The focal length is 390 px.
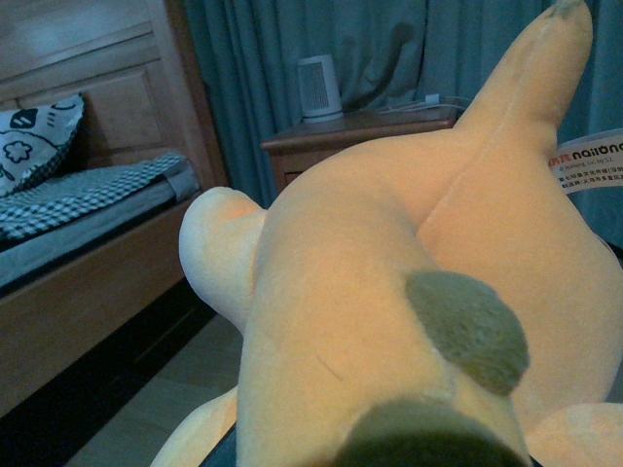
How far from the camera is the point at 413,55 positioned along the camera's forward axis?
44.49 inches

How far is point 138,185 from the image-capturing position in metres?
0.872

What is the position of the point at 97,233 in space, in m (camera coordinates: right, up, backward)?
(-0.443, 0.008, -0.798)

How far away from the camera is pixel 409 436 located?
0.084 m

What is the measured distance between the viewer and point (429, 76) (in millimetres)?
1122

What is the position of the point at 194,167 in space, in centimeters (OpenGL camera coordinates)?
(-30.6, 18.3, -101.0)

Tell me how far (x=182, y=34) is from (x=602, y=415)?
1028mm

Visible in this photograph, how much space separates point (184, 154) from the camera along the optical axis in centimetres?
103.4

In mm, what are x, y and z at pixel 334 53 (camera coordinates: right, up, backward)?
(70, 559, -1172)

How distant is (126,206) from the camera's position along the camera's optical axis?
84.3 centimetres

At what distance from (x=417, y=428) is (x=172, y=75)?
1.008 m

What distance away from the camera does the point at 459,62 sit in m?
1.086

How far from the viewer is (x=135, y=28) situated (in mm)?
926

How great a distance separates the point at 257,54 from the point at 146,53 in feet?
1.271

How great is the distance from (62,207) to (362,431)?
34.74 inches

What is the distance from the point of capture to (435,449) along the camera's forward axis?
84 mm
